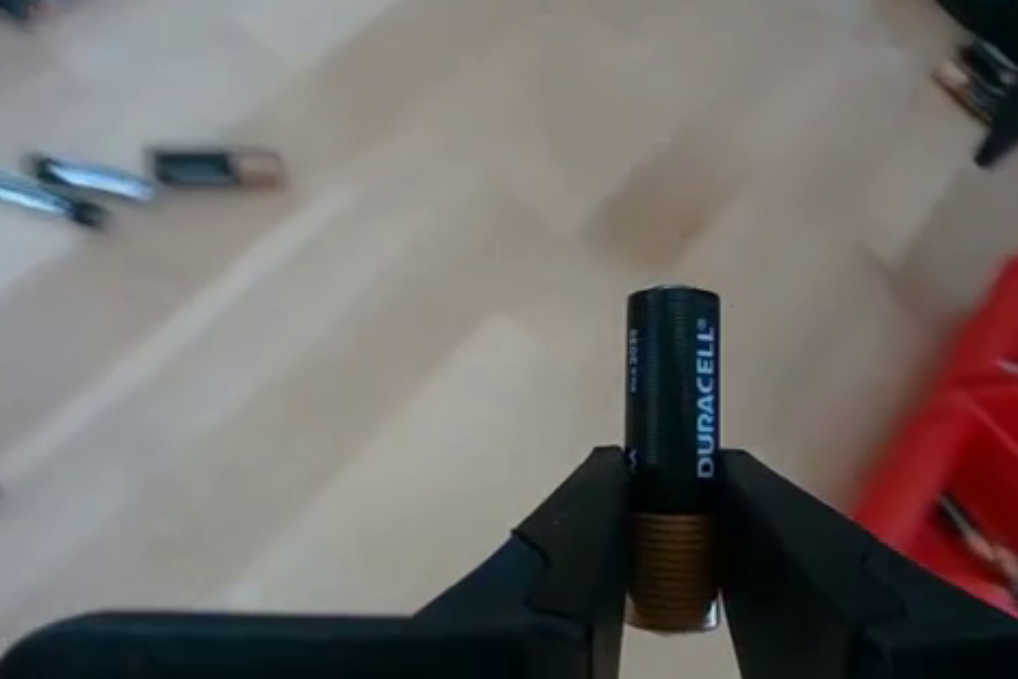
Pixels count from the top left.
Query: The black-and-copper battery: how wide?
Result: 1.3 cm
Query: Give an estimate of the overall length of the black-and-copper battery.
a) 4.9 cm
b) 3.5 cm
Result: a
